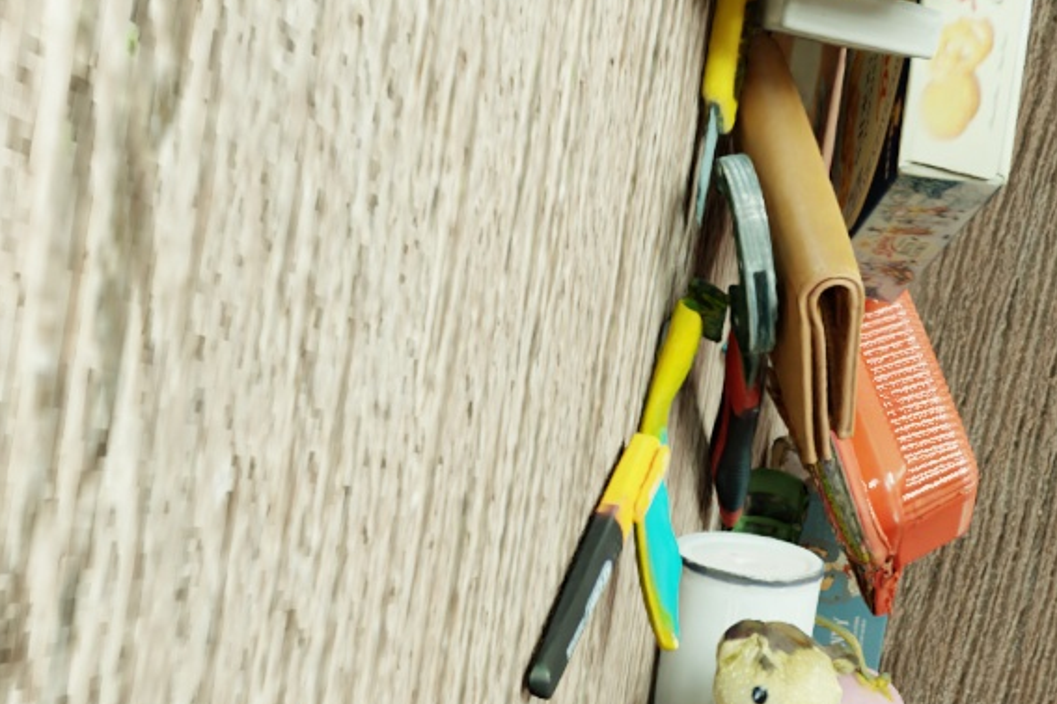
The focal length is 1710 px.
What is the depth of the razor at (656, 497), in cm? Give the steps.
Edges: (714, 286), (658, 647)
Real size across the view ~ 13.1 cm
Size in the image = sqrt((714 - 658)**2 + (647 - 286)**2) = 365 px
Distance = focal length * real size / size in the image = 1710 * 13.1 / 365 = 61.4 cm
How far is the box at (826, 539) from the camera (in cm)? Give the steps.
Edges: (768, 455), (879, 665)
Real size across the view ~ 15.0 cm
Size in the image = sqrt((879 - 768)**2 + (665 - 455)**2) = 238 px
Distance = focal length * real size / size in the image = 1710 * 15.0 / 238 = 107.8 cm
